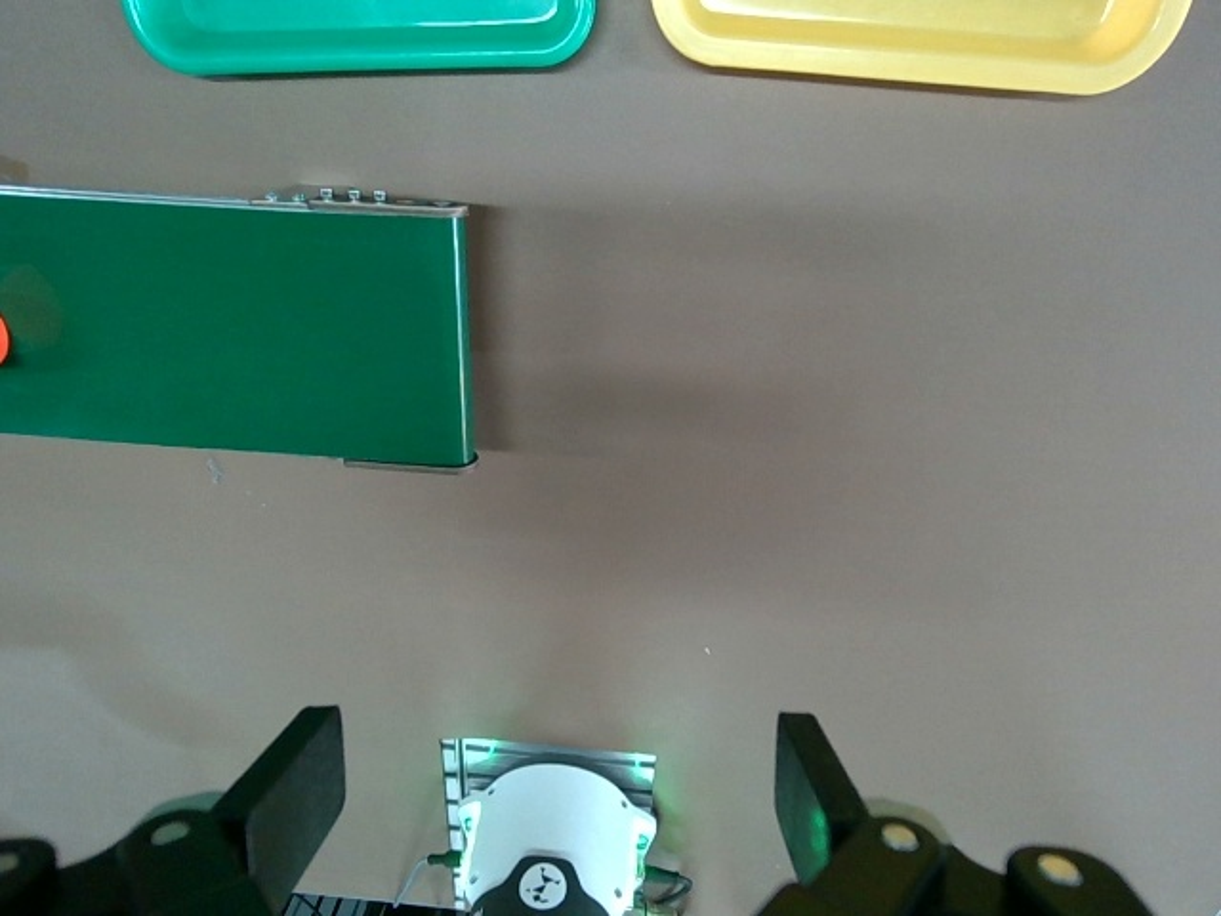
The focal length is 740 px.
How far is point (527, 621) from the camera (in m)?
0.606
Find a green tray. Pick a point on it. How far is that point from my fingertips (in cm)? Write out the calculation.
Where the fingertips would meet: at (566, 730), depth ≈ 16.4 cm
Green tray: at (197, 37), depth ≈ 41.0 cm
Forward = object depth − fingertip depth = 41.0 − 16.4 = 24.6 cm
Right of the fingertips ≈ -22.4 cm
Down from the fingertips ≈ -29.8 cm
Straight-line distance = √(forward² + right² + down²) = √(24.6² + (-22.4)² + (-29.8)²) = 44.7 cm
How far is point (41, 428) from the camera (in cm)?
45.9
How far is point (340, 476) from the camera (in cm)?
55.1
